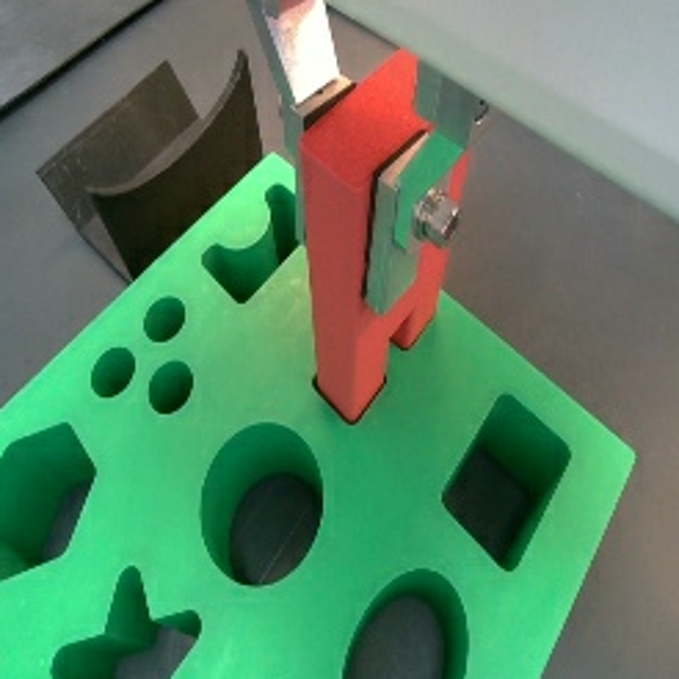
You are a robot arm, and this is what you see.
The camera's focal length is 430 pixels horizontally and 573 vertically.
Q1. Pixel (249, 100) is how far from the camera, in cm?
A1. About 29 cm.

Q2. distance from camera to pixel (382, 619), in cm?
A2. Close to 20 cm.

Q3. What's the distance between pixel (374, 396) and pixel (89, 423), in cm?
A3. About 13 cm.

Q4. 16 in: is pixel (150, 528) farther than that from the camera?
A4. no

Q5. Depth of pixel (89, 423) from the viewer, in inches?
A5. 8 in or so.

